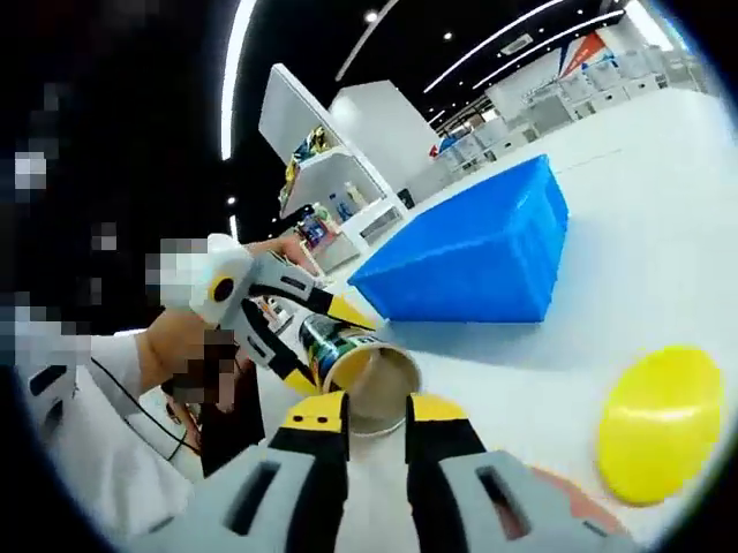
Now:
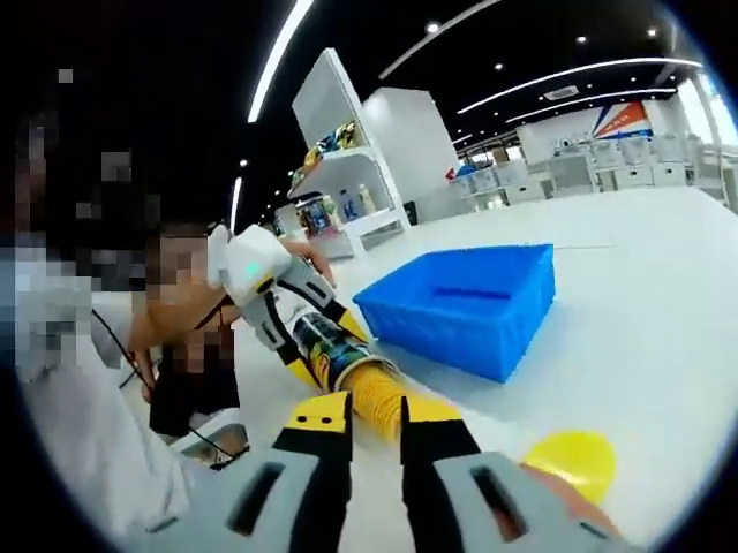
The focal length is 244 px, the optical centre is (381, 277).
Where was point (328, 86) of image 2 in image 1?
[286, 99]
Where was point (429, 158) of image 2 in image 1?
[409, 143]
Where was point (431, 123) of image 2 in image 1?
[401, 110]
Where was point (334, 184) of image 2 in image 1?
[321, 191]
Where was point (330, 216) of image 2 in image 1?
[324, 222]
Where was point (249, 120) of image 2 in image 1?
[224, 158]
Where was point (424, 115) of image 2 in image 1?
[392, 104]
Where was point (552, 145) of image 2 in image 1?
[524, 97]
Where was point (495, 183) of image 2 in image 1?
[479, 148]
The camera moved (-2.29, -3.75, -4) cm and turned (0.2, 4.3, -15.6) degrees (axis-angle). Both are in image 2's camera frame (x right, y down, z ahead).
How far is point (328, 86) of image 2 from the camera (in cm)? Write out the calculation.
Match in image 1: (286, 99)
Lens distortion: too large to triangulate
Estimated depth ≈ 115.4 cm
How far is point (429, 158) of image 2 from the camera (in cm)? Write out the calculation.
Match in image 1: (409, 143)
Lens distortion: too large to triangulate
Estimated depth ≈ 277.4 cm
